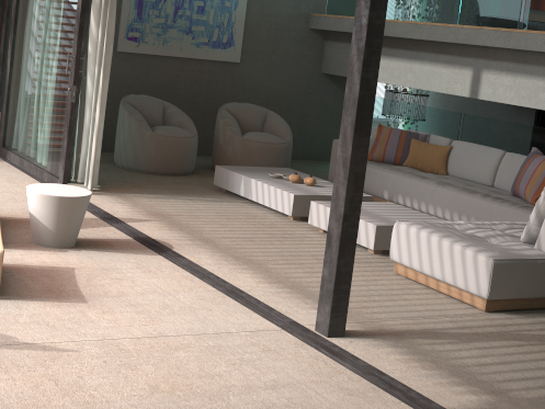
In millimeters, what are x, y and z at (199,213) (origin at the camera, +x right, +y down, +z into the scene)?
(-656, 77, 8663)

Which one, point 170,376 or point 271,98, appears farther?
point 271,98

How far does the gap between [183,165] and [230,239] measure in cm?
292

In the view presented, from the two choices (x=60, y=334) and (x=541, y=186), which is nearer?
(x=60, y=334)

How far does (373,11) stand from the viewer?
17.5ft

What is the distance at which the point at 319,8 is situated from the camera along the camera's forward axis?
1283cm

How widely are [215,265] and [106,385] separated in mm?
2436

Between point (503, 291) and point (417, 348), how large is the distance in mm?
1199

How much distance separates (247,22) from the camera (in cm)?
1228

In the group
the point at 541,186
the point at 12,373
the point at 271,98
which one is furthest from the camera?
the point at 271,98

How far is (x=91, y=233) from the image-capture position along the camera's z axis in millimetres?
7437

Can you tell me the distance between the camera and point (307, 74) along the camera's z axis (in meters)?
13.0

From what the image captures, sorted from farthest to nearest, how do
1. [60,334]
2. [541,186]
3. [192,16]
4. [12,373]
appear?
1. [192,16]
2. [541,186]
3. [60,334]
4. [12,373]

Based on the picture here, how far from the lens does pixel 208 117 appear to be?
12.3 metres

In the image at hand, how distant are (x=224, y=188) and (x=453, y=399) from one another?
516 centimetres

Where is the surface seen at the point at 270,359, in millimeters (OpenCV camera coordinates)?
(-19, 800, 5201)

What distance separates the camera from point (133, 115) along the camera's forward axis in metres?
10.4

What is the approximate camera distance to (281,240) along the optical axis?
8.00m

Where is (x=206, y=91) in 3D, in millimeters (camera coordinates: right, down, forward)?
(-828, -1425, 12178)

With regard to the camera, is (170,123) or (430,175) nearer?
(430,175)

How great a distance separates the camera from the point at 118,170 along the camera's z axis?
1039cm

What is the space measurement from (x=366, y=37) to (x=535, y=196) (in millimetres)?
4077

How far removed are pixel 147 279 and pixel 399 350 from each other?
1.73 metres
